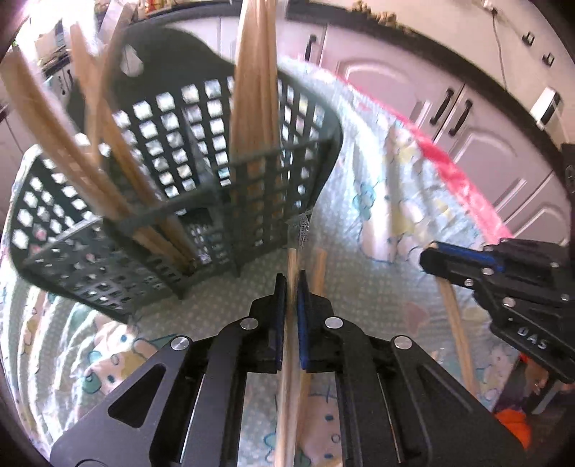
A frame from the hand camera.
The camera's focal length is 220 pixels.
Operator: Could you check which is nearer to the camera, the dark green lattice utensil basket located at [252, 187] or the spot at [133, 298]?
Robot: dark green lattice utensil basket located at [252, 187]
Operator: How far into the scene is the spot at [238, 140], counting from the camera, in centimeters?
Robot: 12.6
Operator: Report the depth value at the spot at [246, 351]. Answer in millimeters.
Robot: 69
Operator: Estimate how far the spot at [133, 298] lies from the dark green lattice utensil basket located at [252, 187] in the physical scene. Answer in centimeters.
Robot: 11.7
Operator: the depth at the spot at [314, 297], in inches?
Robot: 3.8
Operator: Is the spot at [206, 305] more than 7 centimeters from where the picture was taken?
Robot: Yes.
